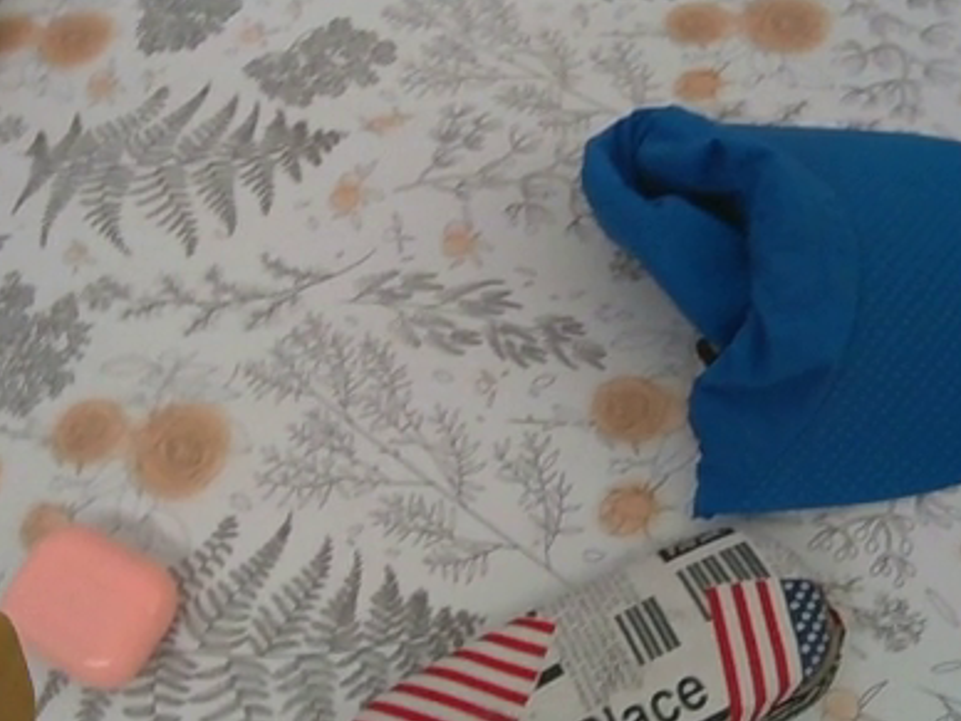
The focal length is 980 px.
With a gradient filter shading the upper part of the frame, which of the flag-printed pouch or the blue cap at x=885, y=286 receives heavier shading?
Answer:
the blue cap
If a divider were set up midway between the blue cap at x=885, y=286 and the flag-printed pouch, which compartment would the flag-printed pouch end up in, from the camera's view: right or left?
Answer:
left
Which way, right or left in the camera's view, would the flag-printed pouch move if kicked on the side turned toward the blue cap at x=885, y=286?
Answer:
left
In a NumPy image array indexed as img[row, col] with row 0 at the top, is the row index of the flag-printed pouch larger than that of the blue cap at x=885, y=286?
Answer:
yes
